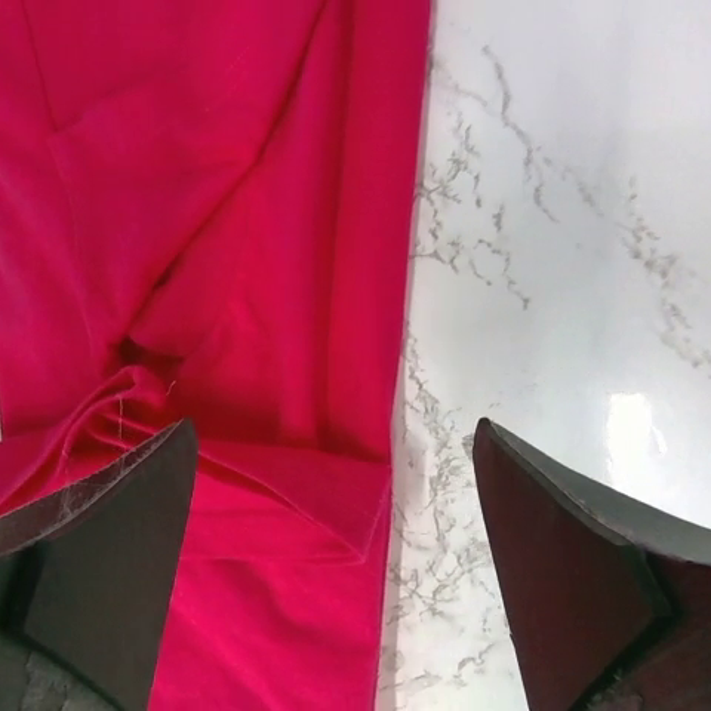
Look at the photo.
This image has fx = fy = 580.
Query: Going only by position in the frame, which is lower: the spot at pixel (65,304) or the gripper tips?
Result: The gripper tips.
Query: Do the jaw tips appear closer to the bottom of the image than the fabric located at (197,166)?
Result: Yes.
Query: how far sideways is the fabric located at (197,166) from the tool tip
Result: Left: 5.7 centimetres.
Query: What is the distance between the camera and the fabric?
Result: 24.3 centimetres.
